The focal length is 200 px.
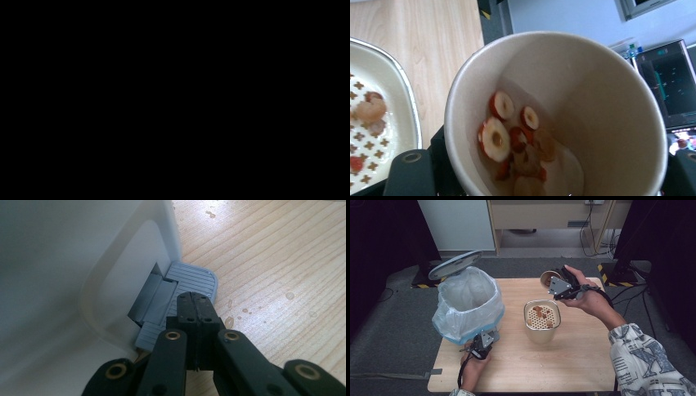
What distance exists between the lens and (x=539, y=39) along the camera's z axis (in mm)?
92

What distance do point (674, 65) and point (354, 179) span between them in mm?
1809

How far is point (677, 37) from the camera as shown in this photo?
140.3cm

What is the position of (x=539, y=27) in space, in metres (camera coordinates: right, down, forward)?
(0.127, -0.560, 1.629)

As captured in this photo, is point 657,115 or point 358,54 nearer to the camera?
point 657,115

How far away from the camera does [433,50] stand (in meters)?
0.390

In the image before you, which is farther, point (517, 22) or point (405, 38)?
point (517, 22)

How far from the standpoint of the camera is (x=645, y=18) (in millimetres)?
1214

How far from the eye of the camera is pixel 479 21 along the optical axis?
0.533 meters

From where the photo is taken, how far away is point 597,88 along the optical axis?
0.313ft

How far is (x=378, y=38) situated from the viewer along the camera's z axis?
31.0cm

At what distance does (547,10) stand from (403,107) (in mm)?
1579

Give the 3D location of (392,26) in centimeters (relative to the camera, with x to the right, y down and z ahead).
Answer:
(-21.5, -11.8, 33.4)

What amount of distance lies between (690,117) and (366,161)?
5.855 ft

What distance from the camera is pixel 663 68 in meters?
1.496

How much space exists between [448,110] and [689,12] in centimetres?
146.4

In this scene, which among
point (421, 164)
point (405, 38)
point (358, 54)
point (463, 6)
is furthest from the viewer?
point (463, 6)

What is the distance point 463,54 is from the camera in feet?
1.482

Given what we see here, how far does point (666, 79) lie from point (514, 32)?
1237 mm

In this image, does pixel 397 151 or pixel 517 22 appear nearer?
pixel 397 151

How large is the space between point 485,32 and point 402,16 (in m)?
1.273

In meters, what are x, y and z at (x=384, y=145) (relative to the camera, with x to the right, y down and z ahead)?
(-0.130, 0.045, 0.188)

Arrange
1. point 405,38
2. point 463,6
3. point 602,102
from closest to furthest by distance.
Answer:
point 602,102
point 405,38
point 463,6
